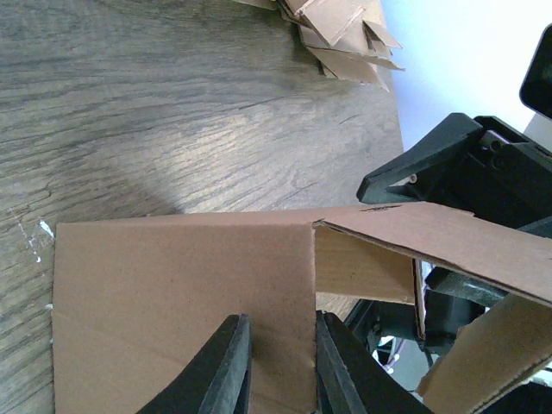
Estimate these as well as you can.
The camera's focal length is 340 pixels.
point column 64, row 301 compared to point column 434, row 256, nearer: point column 434, row 256
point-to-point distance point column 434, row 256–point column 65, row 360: 0.197 metres
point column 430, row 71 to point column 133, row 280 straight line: 0.667 metres
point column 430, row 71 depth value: 0.630 metres
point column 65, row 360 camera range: 0.181 metres
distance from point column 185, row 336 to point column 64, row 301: 0.108 metres
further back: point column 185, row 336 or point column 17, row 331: point column 17, row 331
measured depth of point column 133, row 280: 0.139 metres
